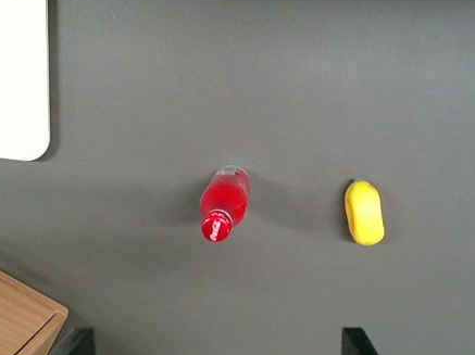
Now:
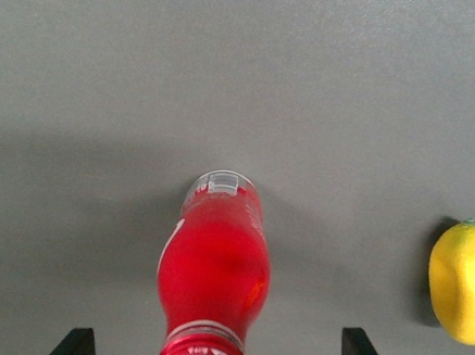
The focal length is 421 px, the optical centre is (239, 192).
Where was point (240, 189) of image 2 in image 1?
[236, 172]
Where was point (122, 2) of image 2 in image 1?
[172, 89]
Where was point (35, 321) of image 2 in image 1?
[138, 255]
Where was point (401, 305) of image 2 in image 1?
[334, 232]
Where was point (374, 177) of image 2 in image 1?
[307, 161]
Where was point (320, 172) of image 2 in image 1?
[278, 161]
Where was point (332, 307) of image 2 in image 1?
[295, 235]
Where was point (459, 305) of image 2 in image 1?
[355, 223]
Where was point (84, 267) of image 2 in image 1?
[161, 223]
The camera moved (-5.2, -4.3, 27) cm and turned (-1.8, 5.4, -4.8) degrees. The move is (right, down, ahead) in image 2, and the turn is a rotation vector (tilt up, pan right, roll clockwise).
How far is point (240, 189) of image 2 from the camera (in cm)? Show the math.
Same point in image 1: (236, 172)
Lens distortion: small
Corrected for the turn = (236, 172) rotated by (1.8, -5.4, 4.8) degrees = (198, 157)
Disparity in x = 198 − 240 = -42 px
Pixels from centre = 198 − 239 = -41 px
Depth = (focal length × move right − pixels from centre × move ahead) / disparity = (421 × (-5.2) − (-41) × 27) / (-42) = (-2189.2 − (-1107)) / (-42) = -1082.2 / (-42) = 25.8 cm
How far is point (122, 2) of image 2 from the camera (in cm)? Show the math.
Same point in image 1: (172, 89)
Lens distortion: small
Corrected for the turn = (172, 89) rotated by (1.8, -5.4, 4.8) degrees = (140, 66)
Disparity in y = 66 − 2 = 64 px
Pixels from centre = 66 − 192 = -126 px
Depth = (focal length × move down − pixels from centre × move ahead) / disparity = (421 × (-4.3) − (-126) × 27) / 64 = (-1810.3 − (-3402)) / 64 = 1591.7 / 64 = 24.9 cm
